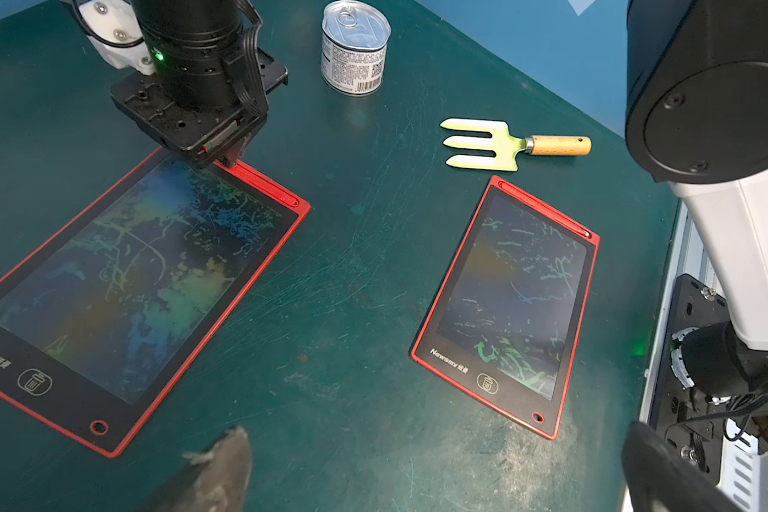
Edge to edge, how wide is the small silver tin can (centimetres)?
About 6.7cm.

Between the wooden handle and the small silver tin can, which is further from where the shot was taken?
The wooden handle.

